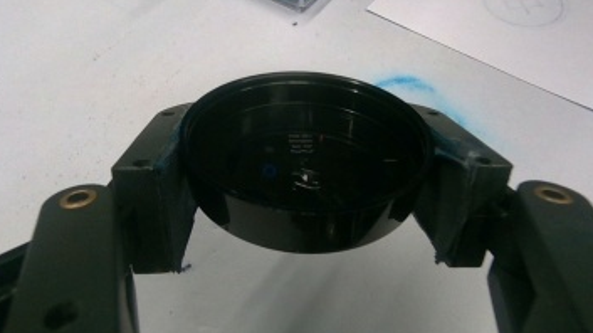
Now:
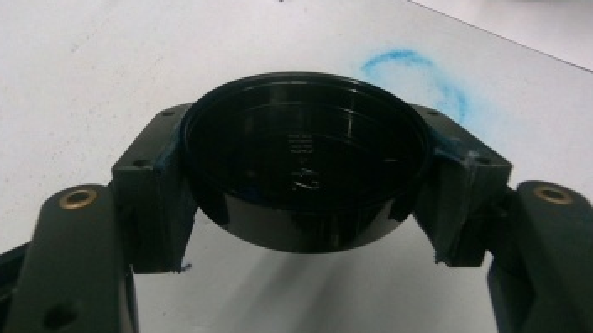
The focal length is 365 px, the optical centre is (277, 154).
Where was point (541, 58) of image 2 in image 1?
[535, 90]
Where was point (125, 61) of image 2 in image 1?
[144, 72]
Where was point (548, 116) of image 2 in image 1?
[540, 144]
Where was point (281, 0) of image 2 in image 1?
[294, 24]
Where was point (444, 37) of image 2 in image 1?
[445, 67]
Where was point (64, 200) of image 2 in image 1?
on the gripper
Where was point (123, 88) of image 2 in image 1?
[141, 96]
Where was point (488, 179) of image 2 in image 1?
on the gripper
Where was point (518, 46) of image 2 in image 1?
[513, 78]
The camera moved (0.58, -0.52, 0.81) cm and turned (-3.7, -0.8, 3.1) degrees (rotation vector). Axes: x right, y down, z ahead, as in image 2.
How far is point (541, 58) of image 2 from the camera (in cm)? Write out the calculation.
Match in image 1: (535, 90)
Lens distortion: small
Without the rotation = (535, 90) rotated by (3.7, 0.8, -3.1) degrees = (542, 50)
Shift in y = 50 - 58 = -8 px, too small to triangulate
Depth ~ 15.3 cm
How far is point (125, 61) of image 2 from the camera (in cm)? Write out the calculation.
Match in image 1: (144, 72)
Lens distortion: small
Without the rotation = (144, 72) rotated by (3.7, 0.8, -3.1) degrees = (143, 55)
Shift in x = 143 - 125 = 18 px
Pixels from centre = 143 - 277 = -134 px
Depth = (focal length * move right - pixels from centre * move ahead) / shift = (365 * 0.58 - (-134) * 0.81) / 18 = (211.7 - (-108.54)) / 18 = 320.24 / 18 = 17.8 cm
